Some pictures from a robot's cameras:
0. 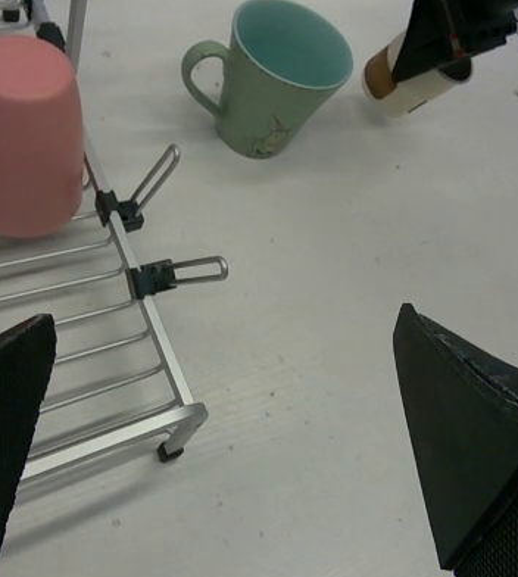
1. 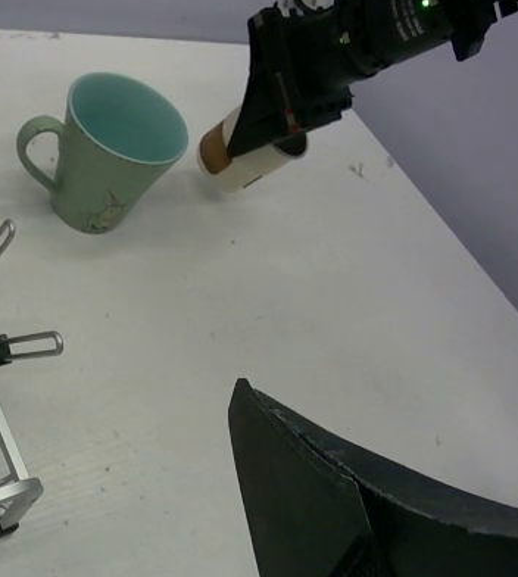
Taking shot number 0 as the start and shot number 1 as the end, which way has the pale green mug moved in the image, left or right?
Left

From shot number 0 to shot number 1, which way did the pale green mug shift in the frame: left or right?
Left

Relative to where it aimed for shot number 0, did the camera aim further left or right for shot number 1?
Right

